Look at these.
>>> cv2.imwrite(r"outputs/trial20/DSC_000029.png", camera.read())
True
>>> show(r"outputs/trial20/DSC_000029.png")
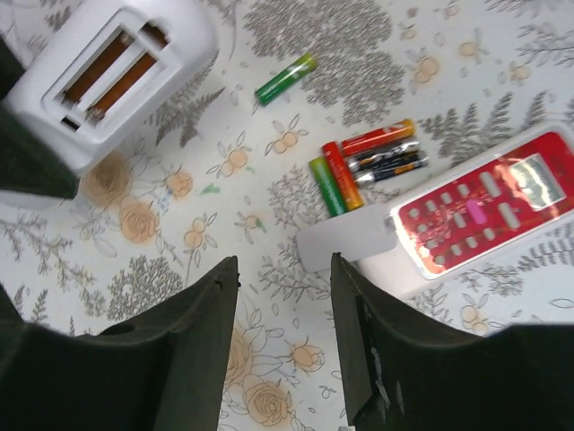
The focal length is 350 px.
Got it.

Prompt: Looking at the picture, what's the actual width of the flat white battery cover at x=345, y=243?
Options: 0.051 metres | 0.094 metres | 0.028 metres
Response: 0.028 metres

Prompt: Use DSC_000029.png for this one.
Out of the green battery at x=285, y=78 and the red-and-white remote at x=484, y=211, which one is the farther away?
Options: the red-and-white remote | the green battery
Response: the green battery

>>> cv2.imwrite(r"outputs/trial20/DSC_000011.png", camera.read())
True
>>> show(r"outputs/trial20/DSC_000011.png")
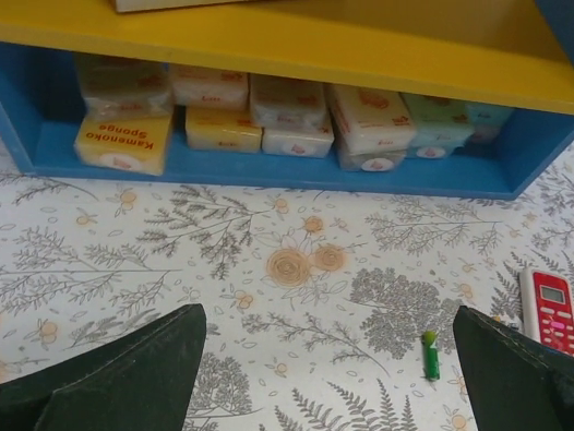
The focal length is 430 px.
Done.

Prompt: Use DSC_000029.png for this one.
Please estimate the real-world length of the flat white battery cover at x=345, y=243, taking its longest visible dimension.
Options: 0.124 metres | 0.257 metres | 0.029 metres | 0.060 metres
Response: 0.060 metres

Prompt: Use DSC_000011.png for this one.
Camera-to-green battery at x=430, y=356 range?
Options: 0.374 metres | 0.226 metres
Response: 0.374 metres

